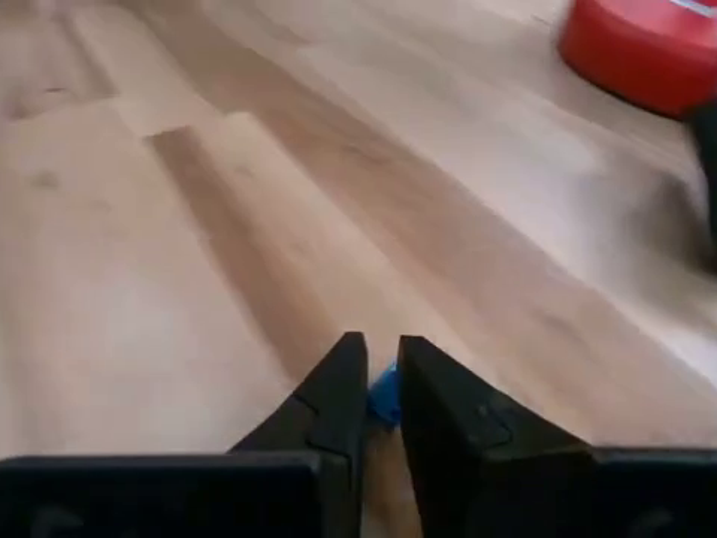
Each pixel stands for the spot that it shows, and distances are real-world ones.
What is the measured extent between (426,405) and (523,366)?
5.5 centimetres

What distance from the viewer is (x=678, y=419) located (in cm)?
11.6

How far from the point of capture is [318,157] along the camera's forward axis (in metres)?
0.183

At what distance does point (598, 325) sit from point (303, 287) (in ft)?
0.267

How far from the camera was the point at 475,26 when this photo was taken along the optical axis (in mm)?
278

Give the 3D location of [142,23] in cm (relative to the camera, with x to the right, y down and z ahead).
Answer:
(-12.1, -13.8, 26.5)

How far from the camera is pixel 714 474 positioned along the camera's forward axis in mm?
36

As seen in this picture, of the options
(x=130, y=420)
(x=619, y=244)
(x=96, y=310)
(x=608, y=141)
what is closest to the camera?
(x=130, y=420)

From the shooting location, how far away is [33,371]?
0.380ft

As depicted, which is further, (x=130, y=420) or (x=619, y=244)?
(x=619, y=244)

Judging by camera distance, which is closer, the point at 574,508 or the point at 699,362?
the point at 574,508

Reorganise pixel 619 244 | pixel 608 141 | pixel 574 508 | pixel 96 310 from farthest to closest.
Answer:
1. pixel 608 141
2. pixel 619 244
3. pixel 96 310
4. pixel 574 508

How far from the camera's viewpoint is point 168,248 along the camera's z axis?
14.7 cm

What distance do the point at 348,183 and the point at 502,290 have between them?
66 millimetres

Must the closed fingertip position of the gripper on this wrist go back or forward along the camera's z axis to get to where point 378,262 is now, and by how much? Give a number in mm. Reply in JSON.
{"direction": "forward", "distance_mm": 37}

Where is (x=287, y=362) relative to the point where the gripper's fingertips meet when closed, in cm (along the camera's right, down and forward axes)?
(-2.4, 0.5, 1.2)

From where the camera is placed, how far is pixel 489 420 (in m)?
0.067

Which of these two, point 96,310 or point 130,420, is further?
point 96,310

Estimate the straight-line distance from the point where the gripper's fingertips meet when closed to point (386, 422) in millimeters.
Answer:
17

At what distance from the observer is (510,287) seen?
142 millimetres

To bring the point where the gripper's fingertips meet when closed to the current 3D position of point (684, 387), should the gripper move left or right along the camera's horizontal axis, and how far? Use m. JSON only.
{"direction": "right", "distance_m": 0.075}

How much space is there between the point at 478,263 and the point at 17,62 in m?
0.240

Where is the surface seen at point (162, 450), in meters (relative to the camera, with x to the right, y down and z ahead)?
(-0.043, 0.040, 0.104)

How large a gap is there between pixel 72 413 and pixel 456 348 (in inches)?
3.70

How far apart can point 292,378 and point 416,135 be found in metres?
0.119

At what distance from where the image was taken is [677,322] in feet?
0.448

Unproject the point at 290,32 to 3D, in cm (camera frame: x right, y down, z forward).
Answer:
(-3.7, -12.9, 26.2)
